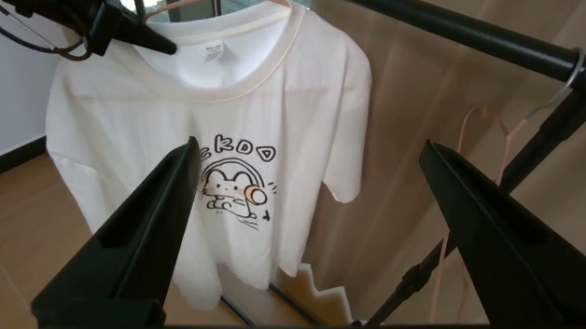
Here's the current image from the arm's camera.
the spot at pixel [318, 251] observed depth (millimeters): 1045
camera depth of the spot at pixel [509, 117] (millimeters): 458
more distant: the spot at pixel [26, 213] or the spot at pixel [91, 67]: spot at pixel [26, 213]
depth at the spot at pixel [453, 198] (millimeters): 122
